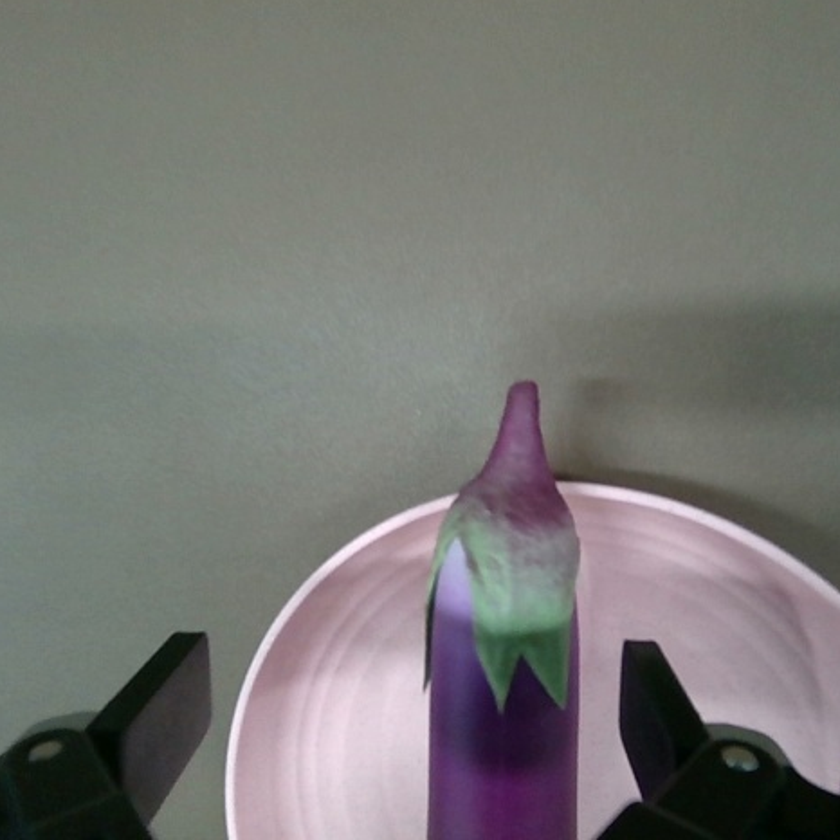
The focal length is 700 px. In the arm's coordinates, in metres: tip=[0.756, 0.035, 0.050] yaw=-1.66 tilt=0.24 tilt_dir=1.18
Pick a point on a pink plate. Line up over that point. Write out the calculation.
Pink plate: pixel (772, 655)
Where the gripper would land: (420, 674)
Offset right in the picture ≈ 0.087 m
Offset up in the picture ≈ -0.004 m
Picture right, in the arm's axes = (cos(yaw), sin(yaw)) = (cos(-1.66), sin(-1.66)) = (-0.089, -0.996)
Picture up, in the arm's axes = (-sin(yaw), cos(yaw)) = (0.996, -0.089)
Move = offset right × picture right + offset up × picture up = 0.087 × (-0.089, -0.996) + (-0.004) × (0.996, -0.089) = (-0.012, -0.086) m
New position = tip + move = (0.756, 0.035) + (-0.012, -0.086) = (0.744, -0.051) m
Distance to move = √((-0.012)² + (-0.086)²) = 0.087 m
Already lined up (within 0.02 m)? 0.087 ≥ 0.02, so no
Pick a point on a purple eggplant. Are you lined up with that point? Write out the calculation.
Purple eggplant: pixel (500, 604)
Where the gripper would land: (420, 674)
Offset right in the picture ≈ 0.021 m
Offset up in the picture ≈ 0.020 m
Picture right, in the arm's axes = (cos(yaw), sin(yaw)) = (cos(-1.66), sin(-1.66)) = (-0.089, -0.996)
Picture up, in the arm's axes = (-sin(yaw), cos(yaw)) = (0.996, -0.089)
Move = offset right × picture right + offset up × picture up = 0.021 × (-0.089, -0.996) + 0.020 × (0.996, -0.089) = (0.018, -0.023) m
New position = tip + move = (0.756, 0.035) + (0.018, -0.023) = (0.774, 0.012) m
Distance to move = √(0.018² + (-0.023)²) = 0.029 m
Lined up (within 0.02 m)? 0.029 ≥ 0.02, so no
